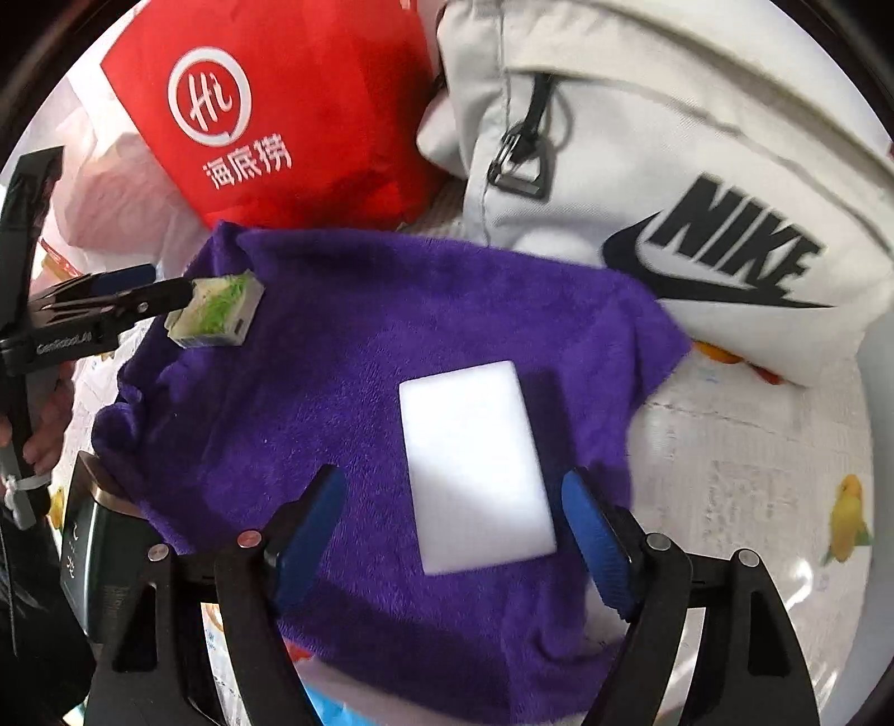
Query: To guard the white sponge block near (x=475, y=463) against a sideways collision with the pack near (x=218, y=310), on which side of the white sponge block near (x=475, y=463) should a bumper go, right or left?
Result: Left.
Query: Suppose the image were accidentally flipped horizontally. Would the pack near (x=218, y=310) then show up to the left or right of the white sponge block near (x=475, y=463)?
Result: Right.
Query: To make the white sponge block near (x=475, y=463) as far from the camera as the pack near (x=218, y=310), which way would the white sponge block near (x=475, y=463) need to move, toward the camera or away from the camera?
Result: Away from the camera.
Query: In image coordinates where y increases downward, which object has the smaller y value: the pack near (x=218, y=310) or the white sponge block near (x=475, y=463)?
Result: The pack.
